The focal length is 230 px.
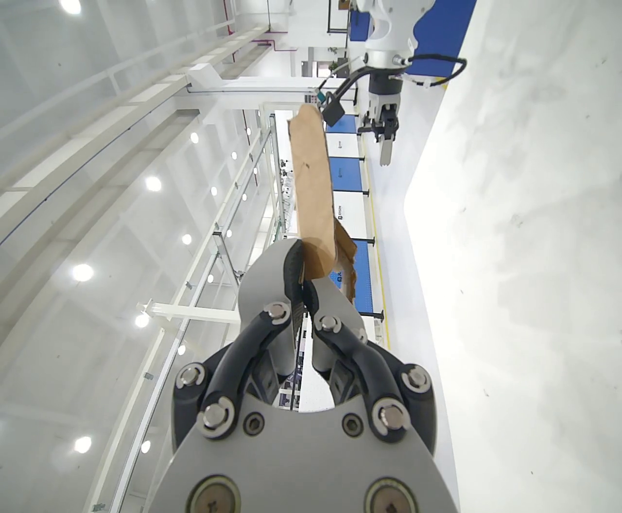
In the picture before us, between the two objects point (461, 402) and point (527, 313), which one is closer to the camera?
point (527, 313)

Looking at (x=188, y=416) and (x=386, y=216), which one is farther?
(x=386, y=216)

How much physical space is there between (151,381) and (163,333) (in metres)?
0.73

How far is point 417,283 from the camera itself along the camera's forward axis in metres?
2.09

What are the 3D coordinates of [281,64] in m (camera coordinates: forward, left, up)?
(6.295, 0.598, 5.564)

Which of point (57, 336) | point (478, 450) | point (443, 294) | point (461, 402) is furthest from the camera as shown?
point (57, 336)

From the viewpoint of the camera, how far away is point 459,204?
462 mm

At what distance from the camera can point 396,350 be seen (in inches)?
95.58

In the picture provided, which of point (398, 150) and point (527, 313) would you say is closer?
point (527, 313)

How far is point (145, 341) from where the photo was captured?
3949 mm

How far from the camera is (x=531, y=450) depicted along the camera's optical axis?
0.25m

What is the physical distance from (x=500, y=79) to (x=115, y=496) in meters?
5.04

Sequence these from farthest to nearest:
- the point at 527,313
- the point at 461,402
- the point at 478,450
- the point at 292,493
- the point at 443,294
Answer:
the point at 443,294 > the point at 461,402 > the point at 478,450 > the point at 527,313 > the point at 292,493

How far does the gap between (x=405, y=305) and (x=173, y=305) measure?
3.20m

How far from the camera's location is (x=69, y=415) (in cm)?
281.8

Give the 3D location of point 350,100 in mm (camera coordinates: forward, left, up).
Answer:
(6204, -1305, 4426)

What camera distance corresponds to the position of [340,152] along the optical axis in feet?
17.29

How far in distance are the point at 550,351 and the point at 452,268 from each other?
24.6 centimetres

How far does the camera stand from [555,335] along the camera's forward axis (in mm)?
243

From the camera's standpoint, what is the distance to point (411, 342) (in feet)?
6.89

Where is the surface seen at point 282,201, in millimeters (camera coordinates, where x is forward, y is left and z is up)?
(6653, 589, 1739)

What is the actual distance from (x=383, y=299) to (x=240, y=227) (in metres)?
4.20

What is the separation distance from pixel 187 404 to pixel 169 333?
461.0 centimetres
